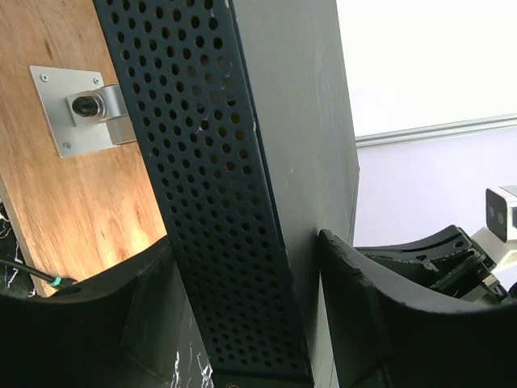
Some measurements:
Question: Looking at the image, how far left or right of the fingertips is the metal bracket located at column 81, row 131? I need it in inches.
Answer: Left by 8.6 in.

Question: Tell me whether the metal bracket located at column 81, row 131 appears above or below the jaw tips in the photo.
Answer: Above.

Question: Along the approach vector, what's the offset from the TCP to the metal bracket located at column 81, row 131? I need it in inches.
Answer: 8.9 in.

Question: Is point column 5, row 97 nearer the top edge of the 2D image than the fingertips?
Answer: Yes.

